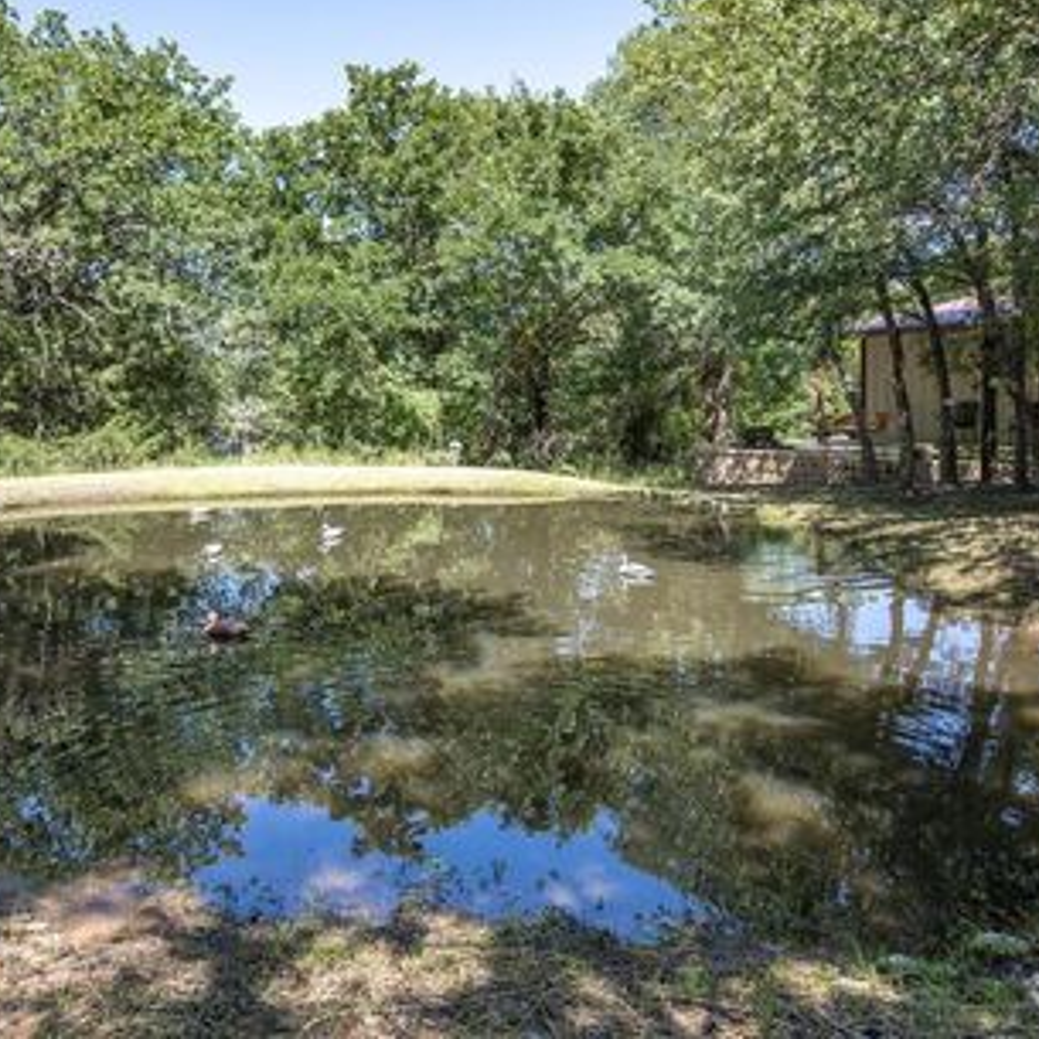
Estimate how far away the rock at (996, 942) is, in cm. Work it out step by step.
Edges: (969, 942), (1031, 947)
Real size ≈ 26.9 cm
Size in the image = √((1031 - 969)² + (947 - 942)²) = 62 px
Focal length ≈ 1030 px
Depth = focal length × real size / size in the image = 1030 × 26.9 / 62 = 446.9 cm
